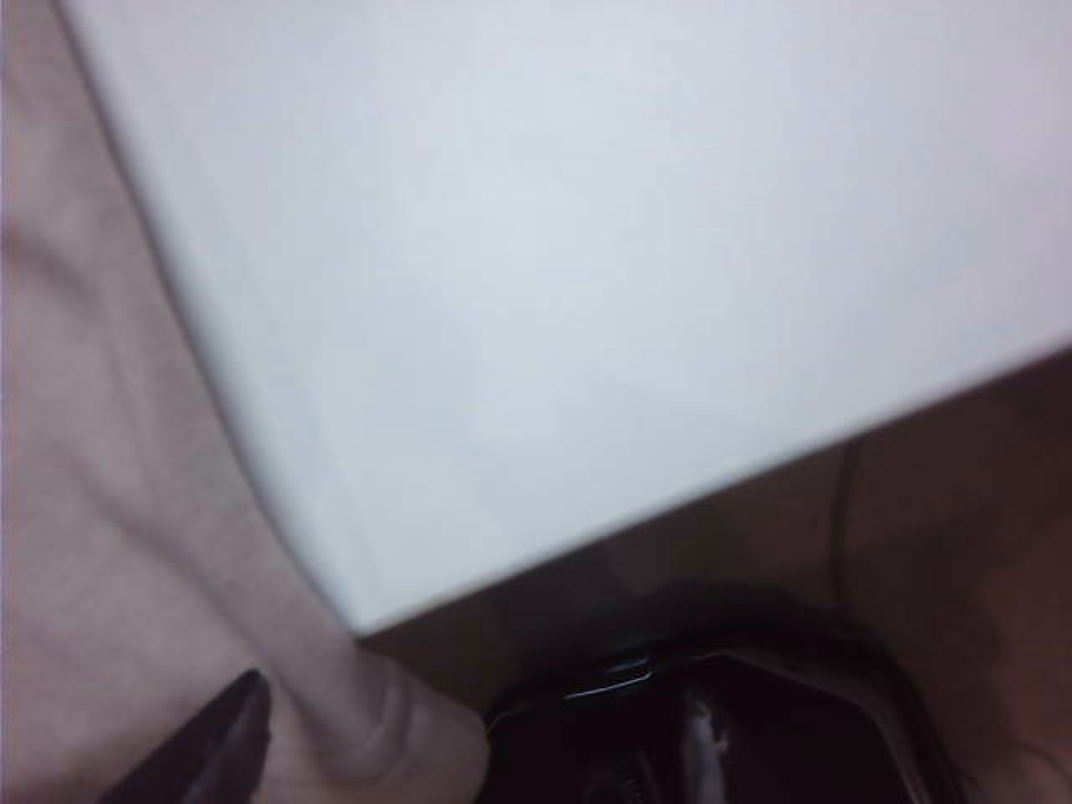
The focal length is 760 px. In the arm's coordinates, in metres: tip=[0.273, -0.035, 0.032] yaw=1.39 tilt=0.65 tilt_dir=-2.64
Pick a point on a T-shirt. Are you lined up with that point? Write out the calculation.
T-shirt: at (394, 737)
Where the gripper would land if lowered vertically: (497, 678)
Offset right in the picture ≈ -0.021 m
Offset up in the picture ≈ -0.015 m
Picture right, in the arm's axes = (cos(yaw), sin(yaw)) = (cos(1.39), sin(1.39)) = (0.180, 0.984)
Picture up, in the arm's axes = (-sin(yaw), cos(yaw)) = (-0.984, 0.180)
Move = offset right * picture right + offset up * picture up = -0.021 * (0.180, 0.984) + (-0.015) * (-0.984, 0.180) = (0.011, -0.023) m
Goal = tip + move = (0.273, -0.035) + (0.011, -0.023) = (0.284, -0.058) m
Length of the move = sqrt(0.011^2 + (-0.023)^2) = 0.025 m
Lined up (within 0.02 m)? 0.025 >= 0.02, so no
